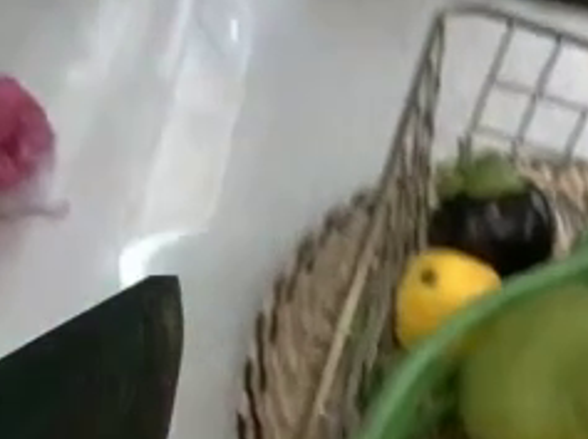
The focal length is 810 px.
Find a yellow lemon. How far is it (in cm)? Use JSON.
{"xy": [445, 281], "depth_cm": 33.5}
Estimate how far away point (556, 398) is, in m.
0.27
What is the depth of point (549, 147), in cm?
52.5
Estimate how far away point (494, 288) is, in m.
0.32
